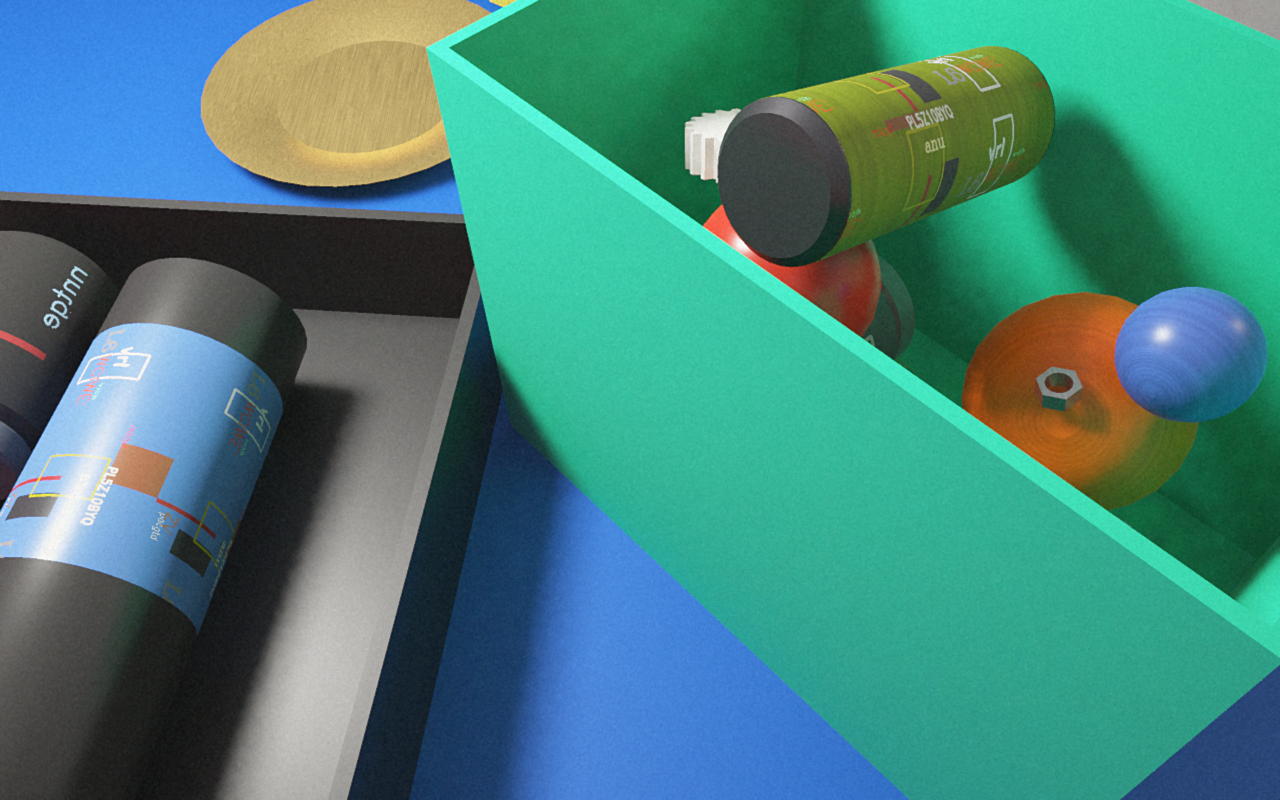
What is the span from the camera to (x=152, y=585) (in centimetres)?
39.7

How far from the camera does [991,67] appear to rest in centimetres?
36.3

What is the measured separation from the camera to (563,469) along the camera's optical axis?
0.500m

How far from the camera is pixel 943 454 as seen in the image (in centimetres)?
25.9

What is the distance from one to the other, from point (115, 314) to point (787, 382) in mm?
326

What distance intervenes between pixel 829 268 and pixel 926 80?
0.069 meters

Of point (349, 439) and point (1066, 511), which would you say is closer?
point (1066, 511)

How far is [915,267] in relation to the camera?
52.3 cm

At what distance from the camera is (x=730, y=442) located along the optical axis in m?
0.346

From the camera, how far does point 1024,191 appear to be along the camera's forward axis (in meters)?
0.443

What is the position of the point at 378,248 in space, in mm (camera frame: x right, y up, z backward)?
(-133, 77, -526)

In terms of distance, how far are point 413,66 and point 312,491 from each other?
33.8 cm

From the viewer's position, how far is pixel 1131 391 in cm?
32.8

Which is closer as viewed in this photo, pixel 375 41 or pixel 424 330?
pixel 424 330

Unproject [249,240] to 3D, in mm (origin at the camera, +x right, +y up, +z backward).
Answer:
(-201, 82, -532)

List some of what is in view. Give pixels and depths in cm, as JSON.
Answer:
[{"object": "ball", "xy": [1191, 354], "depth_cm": 30.8}, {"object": "nut", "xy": [1058, 380], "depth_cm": 35.0}]

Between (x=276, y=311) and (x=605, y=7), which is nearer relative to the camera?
(x=605, y=7)

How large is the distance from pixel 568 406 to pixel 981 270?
208 millimetres
